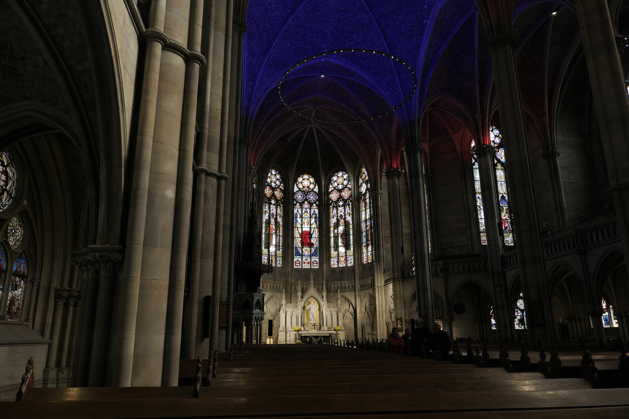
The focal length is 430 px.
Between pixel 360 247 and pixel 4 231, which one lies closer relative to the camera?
pixel 4 231

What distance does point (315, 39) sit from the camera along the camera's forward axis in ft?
75.8

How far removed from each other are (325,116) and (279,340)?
15922 mm

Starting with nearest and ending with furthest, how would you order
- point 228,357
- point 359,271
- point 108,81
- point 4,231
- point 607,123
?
point 108,81 < point 228,357 < point 607,123 < point 4,231 < point 359,271

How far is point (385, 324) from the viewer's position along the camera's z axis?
27.4 meters

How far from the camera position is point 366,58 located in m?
23.9

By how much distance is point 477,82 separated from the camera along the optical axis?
2284 centimetres

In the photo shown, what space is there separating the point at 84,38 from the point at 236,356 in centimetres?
702

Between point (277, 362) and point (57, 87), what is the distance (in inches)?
262

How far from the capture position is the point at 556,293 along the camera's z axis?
2233cm

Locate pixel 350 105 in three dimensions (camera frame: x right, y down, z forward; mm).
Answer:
(2281, -6669, 27891)

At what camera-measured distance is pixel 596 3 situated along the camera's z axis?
34.5 feet

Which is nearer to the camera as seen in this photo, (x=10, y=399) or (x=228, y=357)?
(x=228, y=357)

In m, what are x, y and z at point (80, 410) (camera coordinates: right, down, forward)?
(-1.71, 1.47, 3.18)

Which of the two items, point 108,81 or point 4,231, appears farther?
point 4,231

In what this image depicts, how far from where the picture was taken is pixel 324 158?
1367 inches

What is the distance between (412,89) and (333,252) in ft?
48.7

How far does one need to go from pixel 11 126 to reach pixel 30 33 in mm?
3594

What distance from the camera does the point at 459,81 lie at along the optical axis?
23547mm

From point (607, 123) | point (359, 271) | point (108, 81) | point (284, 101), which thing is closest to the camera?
point (108, 81)

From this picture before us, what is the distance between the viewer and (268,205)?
111 ft

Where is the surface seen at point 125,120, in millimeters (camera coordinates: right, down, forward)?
(-2778, -1308, 6375)

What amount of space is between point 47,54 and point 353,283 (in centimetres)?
2745
